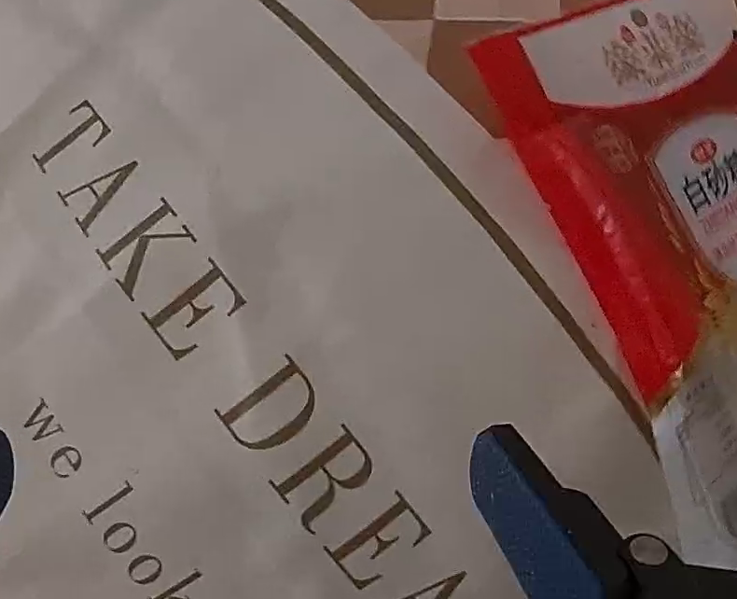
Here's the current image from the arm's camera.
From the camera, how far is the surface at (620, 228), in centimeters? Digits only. 15.9
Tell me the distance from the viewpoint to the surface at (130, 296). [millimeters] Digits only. 152
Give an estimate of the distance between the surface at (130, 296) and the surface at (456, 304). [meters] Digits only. 0.094
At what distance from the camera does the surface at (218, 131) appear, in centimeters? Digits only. 16.2
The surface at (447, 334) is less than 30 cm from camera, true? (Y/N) Y.
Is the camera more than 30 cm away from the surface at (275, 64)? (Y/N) N.
